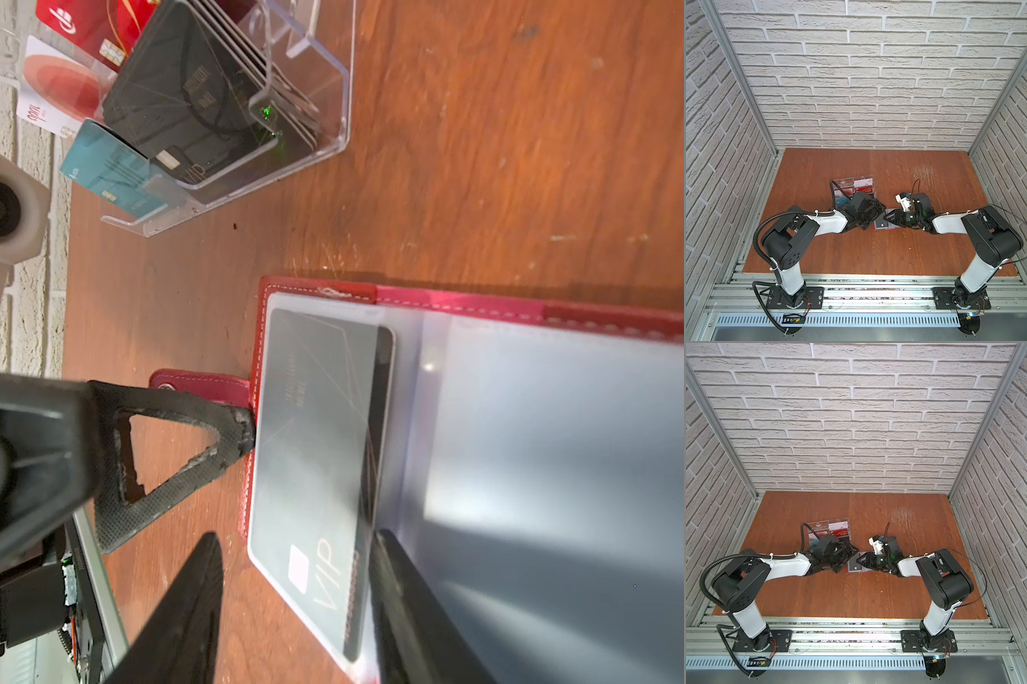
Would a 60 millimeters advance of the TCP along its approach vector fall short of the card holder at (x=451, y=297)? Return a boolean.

False

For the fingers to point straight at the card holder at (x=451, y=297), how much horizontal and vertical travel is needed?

Needs 40 millimeters to the right and 53 millimeters up to point at the card holder at (x=451, y=297).

